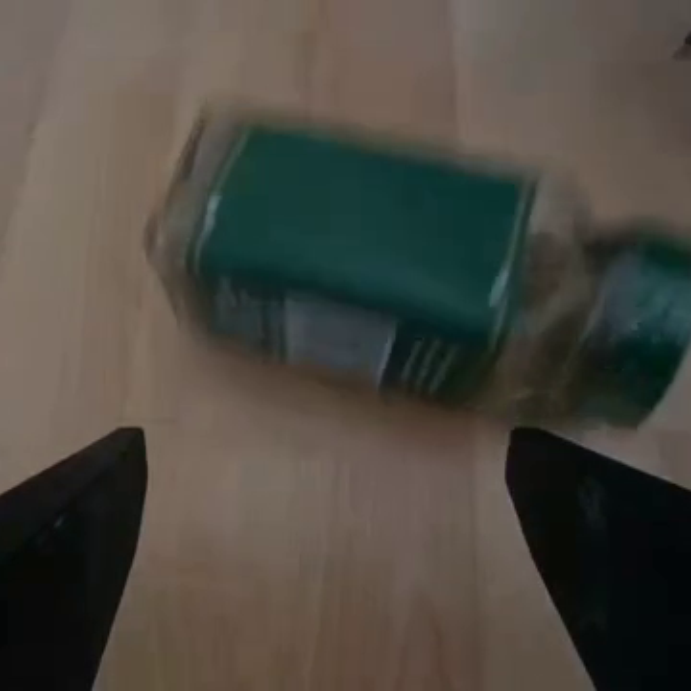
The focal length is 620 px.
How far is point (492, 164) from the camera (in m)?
0.183
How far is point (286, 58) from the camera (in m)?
0.204
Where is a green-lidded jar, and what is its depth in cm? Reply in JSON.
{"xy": [404, 265], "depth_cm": 12.4}
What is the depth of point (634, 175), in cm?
17.8
